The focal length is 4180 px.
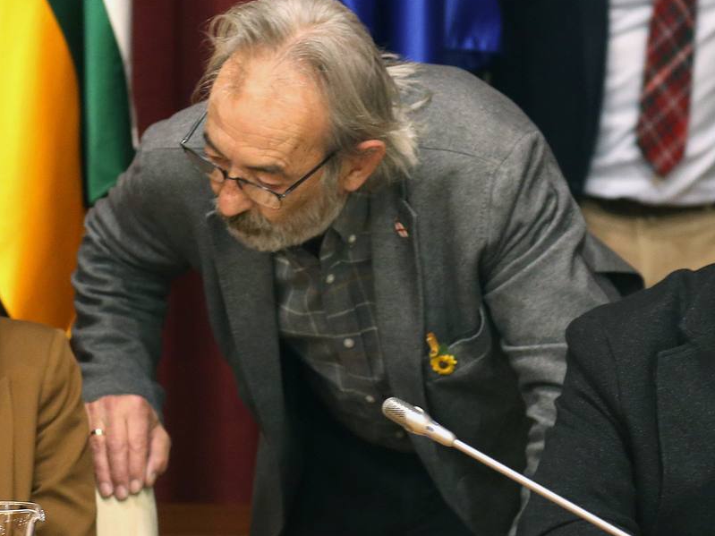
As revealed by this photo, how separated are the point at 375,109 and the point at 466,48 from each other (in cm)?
172

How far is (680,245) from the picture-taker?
7.53 meters

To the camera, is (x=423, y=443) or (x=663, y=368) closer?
(x=663, y=368)

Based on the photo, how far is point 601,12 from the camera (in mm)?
7248

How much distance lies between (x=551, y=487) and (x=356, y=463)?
1471mm

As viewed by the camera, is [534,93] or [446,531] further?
[534,93]

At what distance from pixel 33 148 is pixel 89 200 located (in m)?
0.17

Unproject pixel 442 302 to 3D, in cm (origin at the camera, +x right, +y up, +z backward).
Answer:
(12, -5, -571)

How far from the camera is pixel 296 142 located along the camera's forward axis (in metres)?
5.25

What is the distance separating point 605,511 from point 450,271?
1.01 m

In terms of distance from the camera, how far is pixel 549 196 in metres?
5.72

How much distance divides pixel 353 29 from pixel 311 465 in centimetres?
106

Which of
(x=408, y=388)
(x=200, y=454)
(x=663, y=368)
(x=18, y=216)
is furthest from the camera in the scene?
(x=200, y=454)

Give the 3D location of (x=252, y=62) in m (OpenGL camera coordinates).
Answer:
(-0.13, 0.26, -5.32)

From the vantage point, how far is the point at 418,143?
5639 mm

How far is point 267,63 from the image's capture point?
531 centimetres

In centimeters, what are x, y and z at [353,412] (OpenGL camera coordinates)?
(-1, -21, -606)

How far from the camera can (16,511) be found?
4264 mm

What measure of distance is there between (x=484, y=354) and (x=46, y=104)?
174 centimetres

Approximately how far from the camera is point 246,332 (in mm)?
5922

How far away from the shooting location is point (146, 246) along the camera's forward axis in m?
6.19

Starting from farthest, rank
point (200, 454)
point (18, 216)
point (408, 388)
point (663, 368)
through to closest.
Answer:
point (200, 454), point (18, 216), point (408, 388), point (663, 368)

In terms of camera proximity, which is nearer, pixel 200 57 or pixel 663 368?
pixel 663 368
